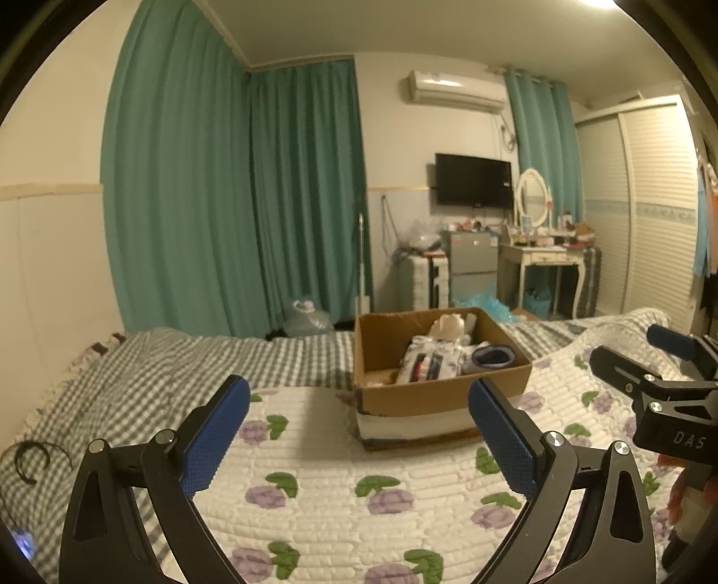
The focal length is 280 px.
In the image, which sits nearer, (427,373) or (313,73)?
(427,373)

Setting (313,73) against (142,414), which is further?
(313,73)

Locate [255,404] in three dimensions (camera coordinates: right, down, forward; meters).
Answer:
(-0.153, 0.157, 0.384)

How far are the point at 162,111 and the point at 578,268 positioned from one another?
2989 mm

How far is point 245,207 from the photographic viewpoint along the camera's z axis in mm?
1862

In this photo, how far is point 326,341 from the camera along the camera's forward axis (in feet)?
1.926

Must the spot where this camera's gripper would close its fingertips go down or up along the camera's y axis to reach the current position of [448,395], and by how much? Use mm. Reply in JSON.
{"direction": "down", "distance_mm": 68}

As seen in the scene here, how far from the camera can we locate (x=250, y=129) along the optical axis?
6.057 feet

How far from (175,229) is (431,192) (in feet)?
6.050

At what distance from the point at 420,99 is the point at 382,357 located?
2.261 meters

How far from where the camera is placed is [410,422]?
0.957 ft

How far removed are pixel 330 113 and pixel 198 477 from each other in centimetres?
245.6

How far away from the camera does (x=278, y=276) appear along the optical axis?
2232 millimetres

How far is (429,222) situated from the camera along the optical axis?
2.017 meters

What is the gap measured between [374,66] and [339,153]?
3.080 ft

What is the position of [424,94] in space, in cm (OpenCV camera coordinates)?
(55.7, -167.5, 172.5)

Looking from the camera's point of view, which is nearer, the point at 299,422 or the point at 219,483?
the point at 219,483

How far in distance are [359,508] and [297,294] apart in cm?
214.3

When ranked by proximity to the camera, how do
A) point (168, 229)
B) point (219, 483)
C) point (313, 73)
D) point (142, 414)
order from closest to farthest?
point (219, 483)
point (142, 414)
point (168, 229)
point (313, 73)

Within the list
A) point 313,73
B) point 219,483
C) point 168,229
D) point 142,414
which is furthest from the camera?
point 313,73

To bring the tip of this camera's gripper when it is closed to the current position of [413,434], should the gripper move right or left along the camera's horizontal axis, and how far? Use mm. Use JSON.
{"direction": "right", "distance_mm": 69}

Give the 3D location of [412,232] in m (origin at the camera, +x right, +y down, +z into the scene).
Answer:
(0.436, -0.539, 2.067)

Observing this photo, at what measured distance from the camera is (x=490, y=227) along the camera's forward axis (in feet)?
6.912

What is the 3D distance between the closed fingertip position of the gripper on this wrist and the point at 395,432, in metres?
0.211

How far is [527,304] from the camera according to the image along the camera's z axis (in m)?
1.911

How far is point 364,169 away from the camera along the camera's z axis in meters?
2.026

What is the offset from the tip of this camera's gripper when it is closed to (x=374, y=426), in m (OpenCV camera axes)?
(0.021, 0.109, 0.165)
